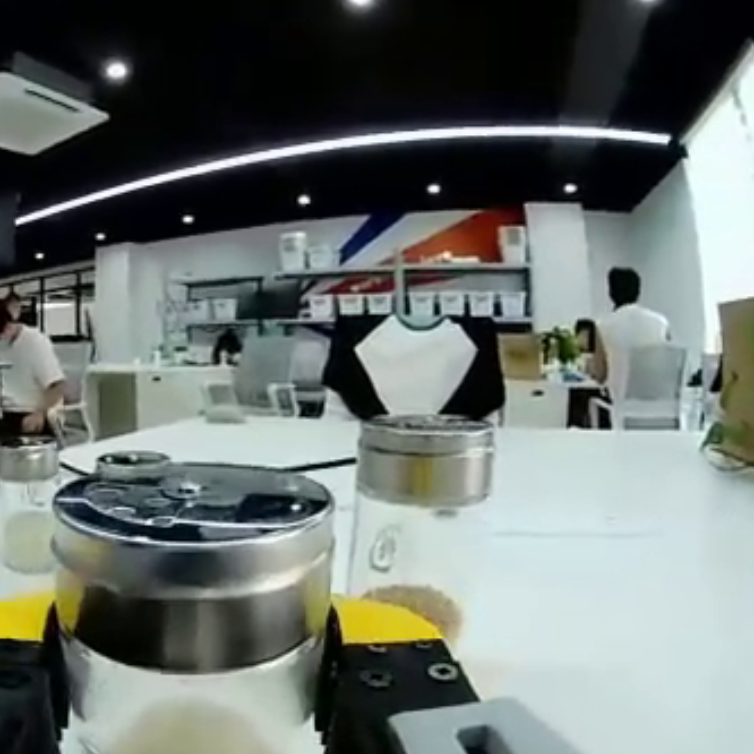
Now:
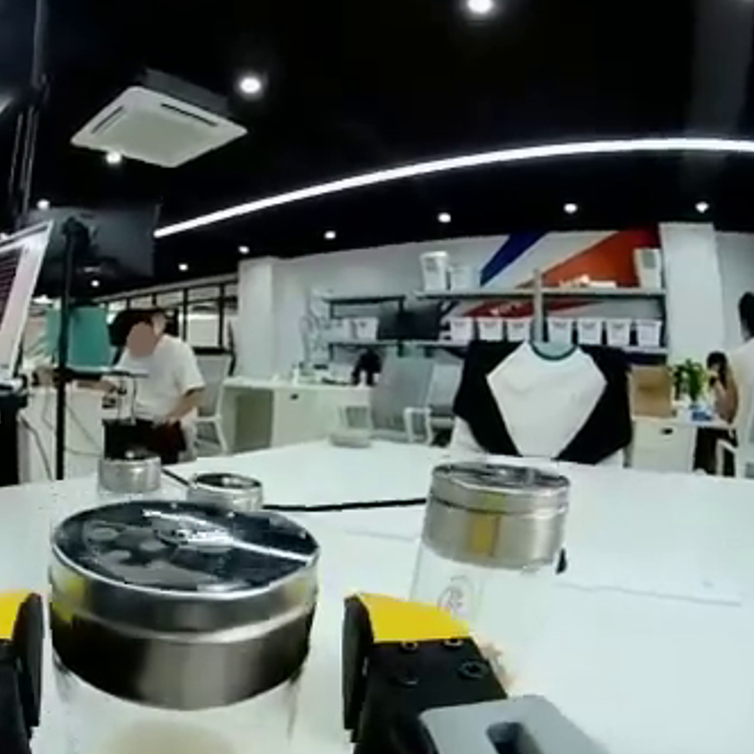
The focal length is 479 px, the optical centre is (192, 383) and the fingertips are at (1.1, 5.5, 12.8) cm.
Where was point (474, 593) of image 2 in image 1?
[406, 540]
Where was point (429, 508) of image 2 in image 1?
[361, 459]
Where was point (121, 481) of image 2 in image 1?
[19, 468]
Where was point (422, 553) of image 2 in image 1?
[359, 502]
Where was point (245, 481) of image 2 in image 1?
[153, 455]
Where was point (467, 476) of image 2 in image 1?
[394, 425]
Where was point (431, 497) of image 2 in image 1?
[363, 447]
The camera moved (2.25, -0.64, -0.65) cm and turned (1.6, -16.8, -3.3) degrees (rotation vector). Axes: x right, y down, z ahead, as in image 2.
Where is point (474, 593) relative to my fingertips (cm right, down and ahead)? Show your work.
Match in image 1: (406, 540)
Lens distortion: too large to triangulate
Depth ≈ 12.1 cm
Right of the camera ≈ 8.9 cm
Down from the camera ≈ 6.6 cm
Offset = (right, down, depth) − fingertips = (8.9, 6.6, 12.1) − (1.1, 5.5, 12.8) = (7.8, 1.1, -0.7) cm
Is that point where the fingertips would close? no
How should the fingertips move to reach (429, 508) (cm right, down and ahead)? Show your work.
Match in image 1: (361, 459)
Lens distortion: too large to triangulate
Depth ≈ 14.3 cm
Right of the camera ≈ 7.9 cm
Down from the camera ≈ 4.2 cm
Offset = (right, down, depth) − fingertips = (7.9, 4.2, 14.3) − (1.1, 5.5, 12.8) = (6.8, -1.3, 1.5) cm
Is that point where the fingertips would close? no
